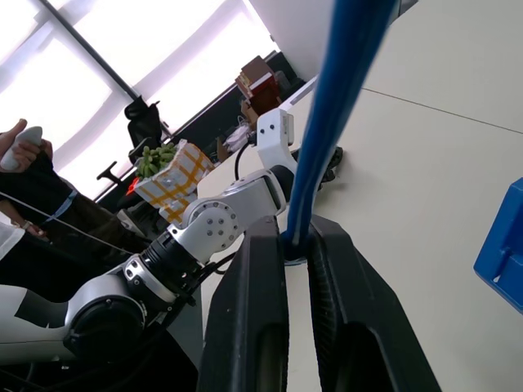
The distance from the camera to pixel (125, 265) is 32.2 centimeters.
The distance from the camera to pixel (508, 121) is 31.7 centimeters.
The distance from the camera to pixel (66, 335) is 28.1 centimeters.
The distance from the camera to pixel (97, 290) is 28.7 centimeters.
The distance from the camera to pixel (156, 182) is 135.0 centimeters.
